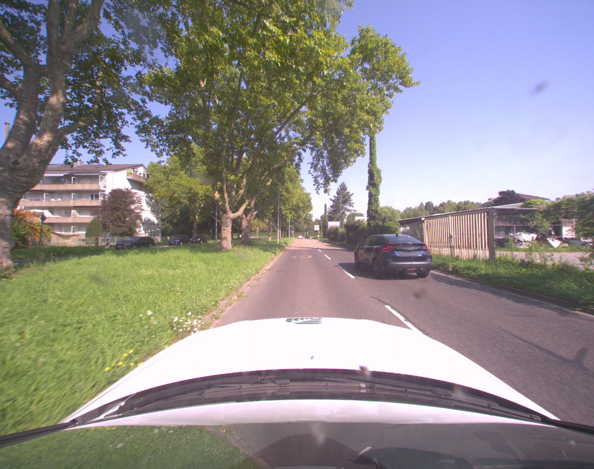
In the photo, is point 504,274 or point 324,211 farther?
point 324,211

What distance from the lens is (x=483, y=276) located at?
6744 mm

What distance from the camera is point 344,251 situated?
19864mm

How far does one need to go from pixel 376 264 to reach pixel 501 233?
531 inches

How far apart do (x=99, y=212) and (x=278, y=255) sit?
1383 inches

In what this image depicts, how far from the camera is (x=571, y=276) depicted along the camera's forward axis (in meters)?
5.15

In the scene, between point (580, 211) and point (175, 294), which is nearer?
point (175, 294)

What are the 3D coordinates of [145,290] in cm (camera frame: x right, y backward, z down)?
(-321, -459, 118)

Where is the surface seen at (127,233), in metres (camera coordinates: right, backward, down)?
(-27.16, -34.79, 0.06)

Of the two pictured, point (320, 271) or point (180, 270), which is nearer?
point (180, 270)

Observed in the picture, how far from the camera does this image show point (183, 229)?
64.8m

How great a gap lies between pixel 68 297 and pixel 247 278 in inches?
159

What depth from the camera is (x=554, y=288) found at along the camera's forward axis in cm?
494

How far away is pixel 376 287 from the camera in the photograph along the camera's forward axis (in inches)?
249

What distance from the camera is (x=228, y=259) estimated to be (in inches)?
351

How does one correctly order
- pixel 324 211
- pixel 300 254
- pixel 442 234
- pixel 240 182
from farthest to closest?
pixel 324 211, pixel 300 254, pixel 240 182, pixel 442 234

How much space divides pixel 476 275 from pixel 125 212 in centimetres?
4259

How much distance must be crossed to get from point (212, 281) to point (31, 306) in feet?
9.79

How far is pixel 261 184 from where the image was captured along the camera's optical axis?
14628 mm

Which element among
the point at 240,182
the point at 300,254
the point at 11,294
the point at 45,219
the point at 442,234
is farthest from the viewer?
the point at 45,219

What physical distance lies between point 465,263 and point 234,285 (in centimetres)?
784

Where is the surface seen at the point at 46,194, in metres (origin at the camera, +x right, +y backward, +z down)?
(-44.79, -39.06, -6.65)

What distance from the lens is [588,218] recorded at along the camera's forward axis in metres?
4.81
